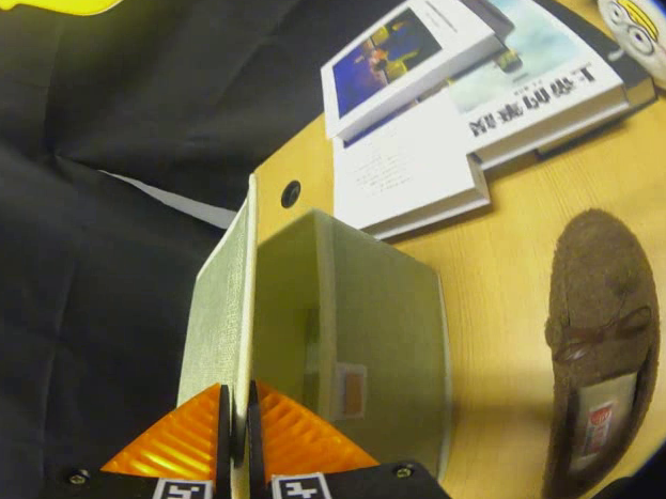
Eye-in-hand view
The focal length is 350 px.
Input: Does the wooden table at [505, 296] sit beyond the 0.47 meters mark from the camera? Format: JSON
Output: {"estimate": false}
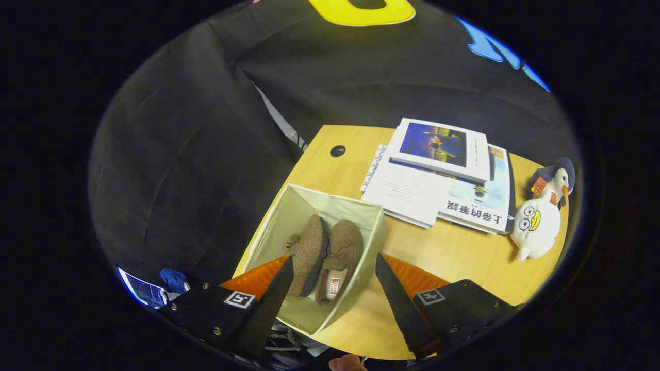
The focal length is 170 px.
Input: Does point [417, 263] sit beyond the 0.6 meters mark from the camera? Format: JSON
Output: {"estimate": false}
